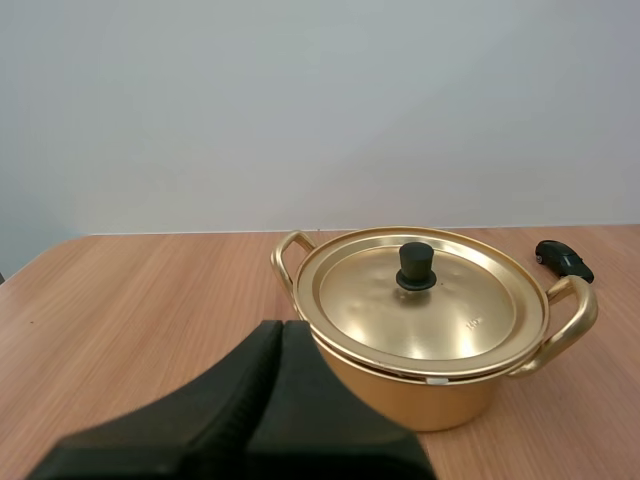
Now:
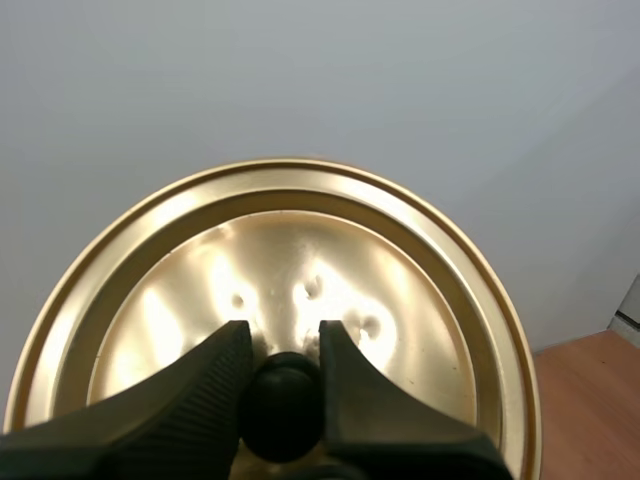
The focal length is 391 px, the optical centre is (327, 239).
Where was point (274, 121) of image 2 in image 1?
out of view
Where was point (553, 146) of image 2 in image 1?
out of view
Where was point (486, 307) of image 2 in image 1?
moved
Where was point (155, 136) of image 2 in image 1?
out of view
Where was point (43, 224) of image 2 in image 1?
out of view
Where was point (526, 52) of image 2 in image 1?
out of view
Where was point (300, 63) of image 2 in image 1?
out of view
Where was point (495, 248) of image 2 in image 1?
out of view
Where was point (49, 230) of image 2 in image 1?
out of view
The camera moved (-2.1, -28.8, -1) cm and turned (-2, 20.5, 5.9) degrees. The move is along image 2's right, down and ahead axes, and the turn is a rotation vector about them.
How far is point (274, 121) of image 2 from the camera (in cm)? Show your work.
Same point in image 1: out of view, so can't triangulate
Depth ≈ 31.0 cm
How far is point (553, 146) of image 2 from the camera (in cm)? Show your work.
Same point in image 1: out of view, so can't triangulate
Depth ≈ 43.5 cm
